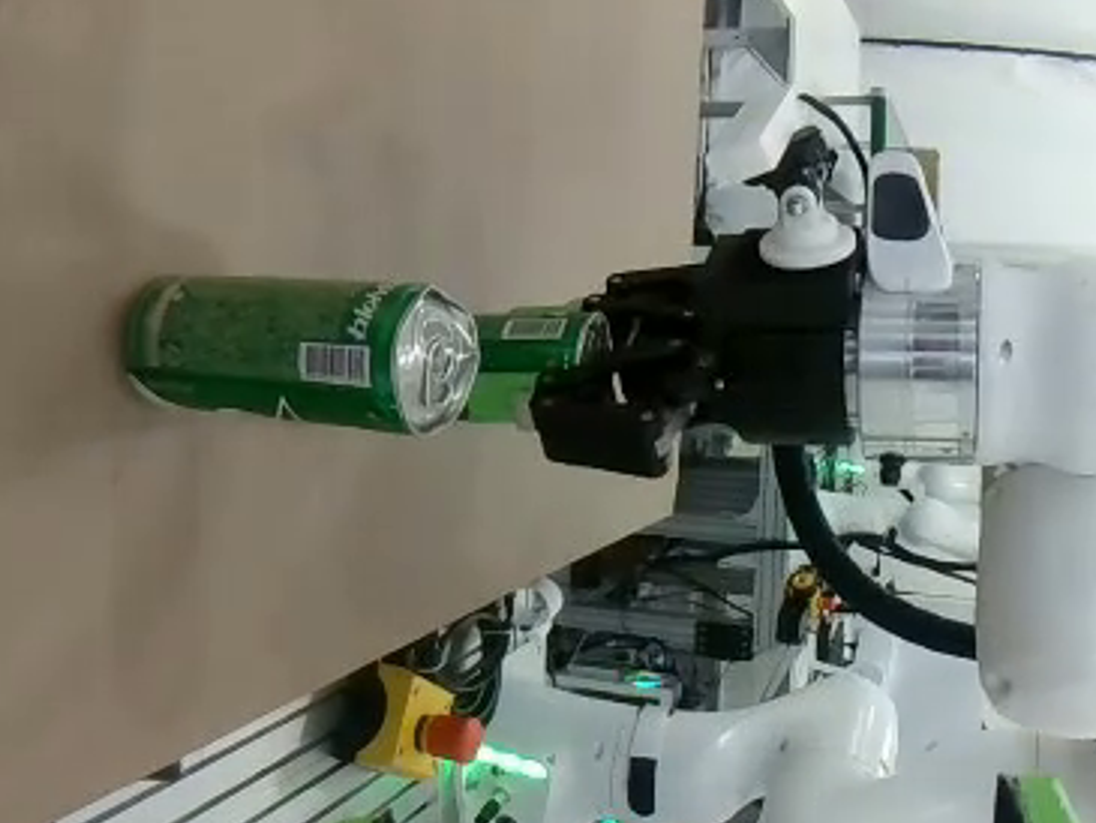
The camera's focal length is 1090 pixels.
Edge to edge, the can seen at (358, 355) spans 5 centimeters.
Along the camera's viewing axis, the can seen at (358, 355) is 35 centimeters out.
